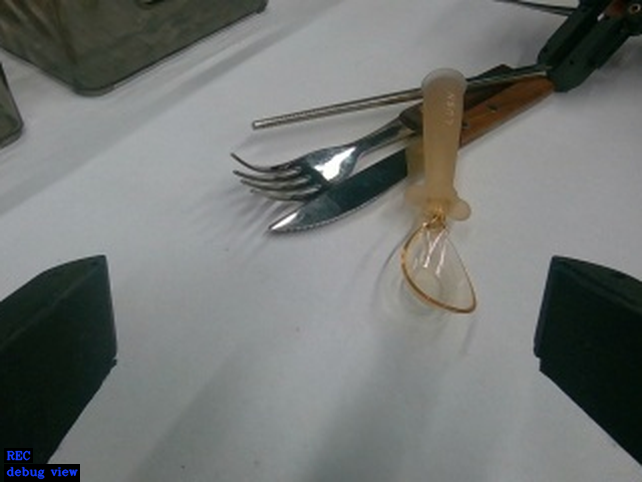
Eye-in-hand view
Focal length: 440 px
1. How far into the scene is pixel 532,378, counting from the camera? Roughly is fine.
149 mm.
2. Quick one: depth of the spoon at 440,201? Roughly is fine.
174 mm.
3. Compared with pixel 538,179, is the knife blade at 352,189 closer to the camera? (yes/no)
Yes.
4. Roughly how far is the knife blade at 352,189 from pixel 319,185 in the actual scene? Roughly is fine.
13 mm.
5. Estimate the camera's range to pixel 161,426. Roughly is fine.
116 mm.
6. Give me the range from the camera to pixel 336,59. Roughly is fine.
258 mm.
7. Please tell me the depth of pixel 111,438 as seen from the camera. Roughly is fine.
112 mm.
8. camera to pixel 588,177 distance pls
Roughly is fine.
228 mm.
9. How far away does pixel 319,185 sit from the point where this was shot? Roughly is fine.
183 mm.
